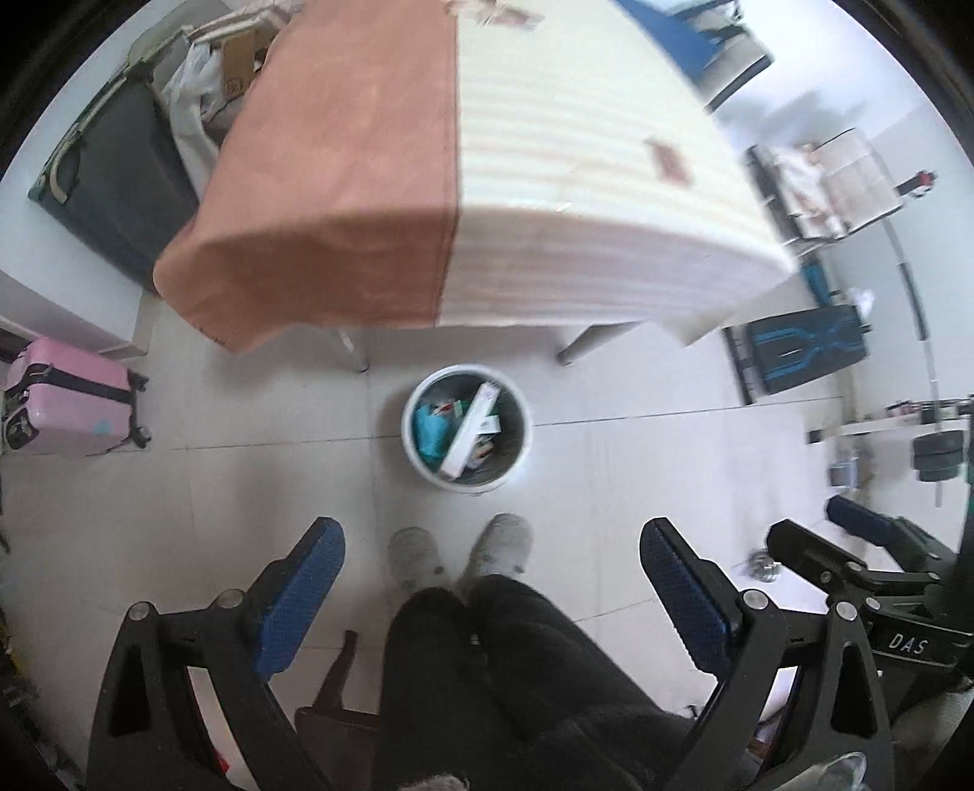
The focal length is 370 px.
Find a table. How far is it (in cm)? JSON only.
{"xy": [579, 201], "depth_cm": 29.3}
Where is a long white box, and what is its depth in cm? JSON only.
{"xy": [469, 429], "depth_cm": 74.0}
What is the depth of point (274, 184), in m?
0.243
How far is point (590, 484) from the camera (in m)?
1.019
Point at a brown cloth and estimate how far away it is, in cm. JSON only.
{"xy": [341, 182], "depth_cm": 25.5}
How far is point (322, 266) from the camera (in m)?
0.301
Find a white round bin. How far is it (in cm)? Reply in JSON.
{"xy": [409, 450], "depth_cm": 68.7}
